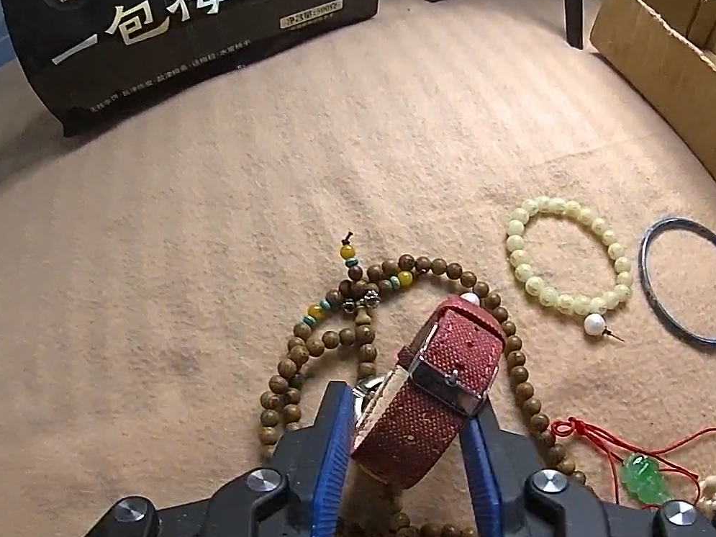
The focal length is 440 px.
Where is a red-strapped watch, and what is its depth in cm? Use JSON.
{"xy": [442, 377], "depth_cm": 10.4}
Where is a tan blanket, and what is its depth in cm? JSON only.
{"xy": [70, 328], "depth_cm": 15.9}
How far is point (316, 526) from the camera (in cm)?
7.0
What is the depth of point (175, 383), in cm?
15.3
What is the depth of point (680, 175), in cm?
21.7
